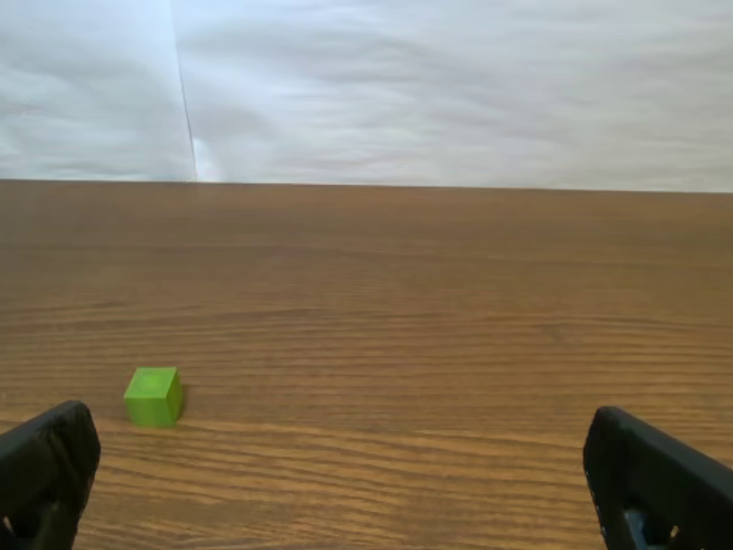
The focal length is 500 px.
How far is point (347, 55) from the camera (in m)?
0.55
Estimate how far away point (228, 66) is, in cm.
56.8
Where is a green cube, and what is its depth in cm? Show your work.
Location: (154, 394)
Endpoints: (125, 397), (182, 397)
Size in pixels = 182 − 125 = 57 px
Real size ≈ 3.4 cm
Depth = focal length × real size / size in pixels = 500 × 3.4 / 57 = 29.8 cm
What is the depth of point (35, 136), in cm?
63.4
